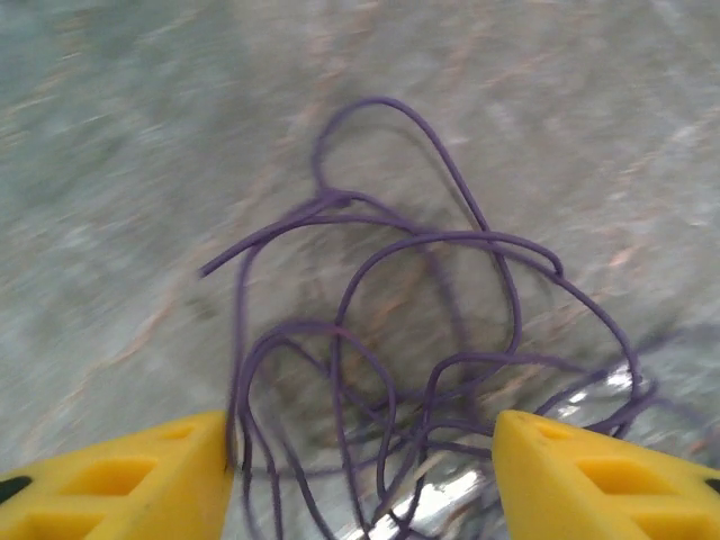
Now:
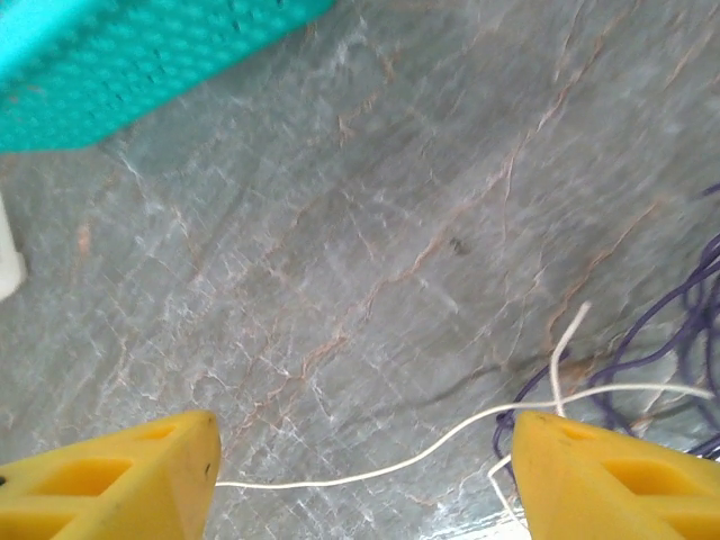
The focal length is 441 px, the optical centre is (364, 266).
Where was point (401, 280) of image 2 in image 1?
[120, 363]
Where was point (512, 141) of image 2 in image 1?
[261, 152]
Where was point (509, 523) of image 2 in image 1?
out of view
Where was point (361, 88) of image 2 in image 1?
[28, 65]
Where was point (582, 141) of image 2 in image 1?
[351, 153]
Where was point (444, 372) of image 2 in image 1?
hidden
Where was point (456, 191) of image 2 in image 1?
[189, 227]
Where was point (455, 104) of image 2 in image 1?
[176, 96]
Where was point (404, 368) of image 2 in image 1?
hidden
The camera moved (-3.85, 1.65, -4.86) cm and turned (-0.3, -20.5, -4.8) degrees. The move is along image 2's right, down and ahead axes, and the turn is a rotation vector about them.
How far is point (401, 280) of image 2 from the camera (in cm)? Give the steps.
In image 1: (120, 363)
Lens distortion: small
With the camera's turn undone = (120, 363) rotated by (0.3, 20.5, 4.8) degrees = (292, 337)
Shift in x = 292 − 401 = -109 px
Pixels from centre = 292 − 364 = -72 px
Depth = (focal length × move right − pixels from centre × move ahead) ÷ shift = (441 × (-3.85) − (-72) × (-4.86)) ÷ (-109) = (-1697.85 − 349.92) ÷ (-109) = -2047.77 ÷ (-109) = 18.8 cm
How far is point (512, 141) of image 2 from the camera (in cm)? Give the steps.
In image 1: (261, 152)
Lens distortion: small
With the camera's turn undone = (261, 152) rotated by (0.3, 20.5, 4.8) degrees = (431, 150)
Shift in x = 431 − 512 = -81 px
Pixels from centre = 431 − 364 = 67 px
Depth = (focal length × move right − pixels from centre × move ahead) ÷ shift = (441 × (-3.85) − 67 × (-4.86)) ÷ (-81) = (-1697.85 − (-325.62)) ÷ (-81) = -1372.23 ÷ (-81) = 16.9 cm
